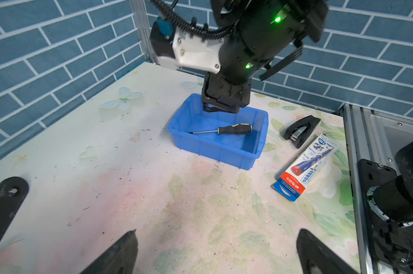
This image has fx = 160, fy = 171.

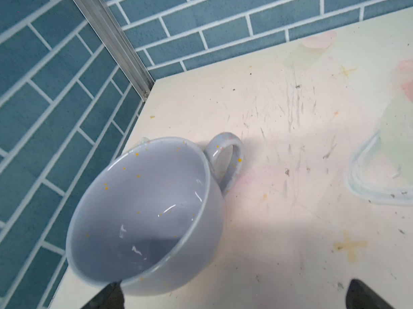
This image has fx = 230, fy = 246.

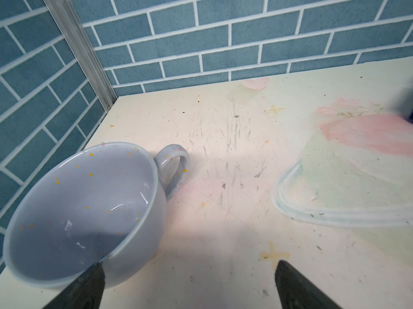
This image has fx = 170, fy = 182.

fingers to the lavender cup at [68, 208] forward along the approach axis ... 64 mm.
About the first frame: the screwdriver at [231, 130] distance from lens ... 394 mm.
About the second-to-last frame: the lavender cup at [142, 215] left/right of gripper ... Left.
